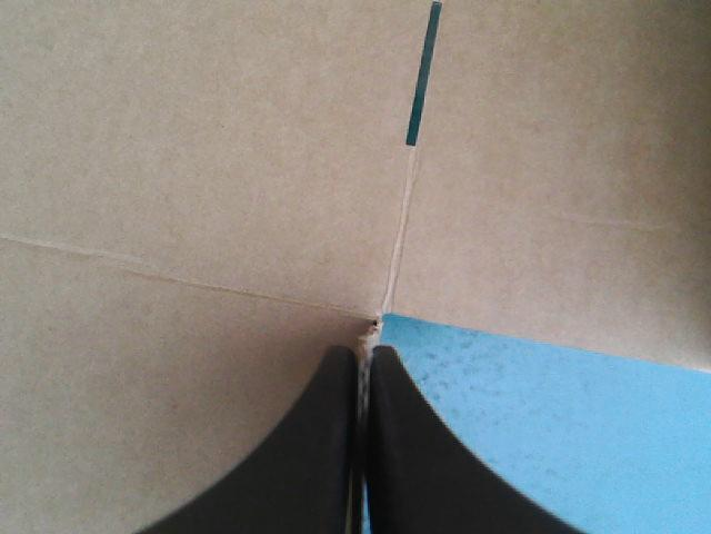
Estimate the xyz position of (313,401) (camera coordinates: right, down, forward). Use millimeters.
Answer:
(-7, 27, 93)

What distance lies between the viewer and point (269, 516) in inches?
2.42

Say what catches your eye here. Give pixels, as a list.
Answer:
- cover (557, 424)
- board (200, 145)

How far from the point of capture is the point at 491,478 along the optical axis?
0.238 feet

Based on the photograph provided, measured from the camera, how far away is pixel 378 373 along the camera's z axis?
104 millimetres

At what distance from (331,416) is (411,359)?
0.308ft

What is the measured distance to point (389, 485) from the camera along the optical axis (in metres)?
0.071

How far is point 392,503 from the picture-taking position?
6.6 centimetres

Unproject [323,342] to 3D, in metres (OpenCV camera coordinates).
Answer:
(-0.009, 0.029, 0.158)

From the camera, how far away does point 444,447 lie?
8.0 centimetres

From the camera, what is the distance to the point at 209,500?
0.065 metres

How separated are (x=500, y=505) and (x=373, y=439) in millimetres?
32

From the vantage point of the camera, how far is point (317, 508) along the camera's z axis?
64 millimetres
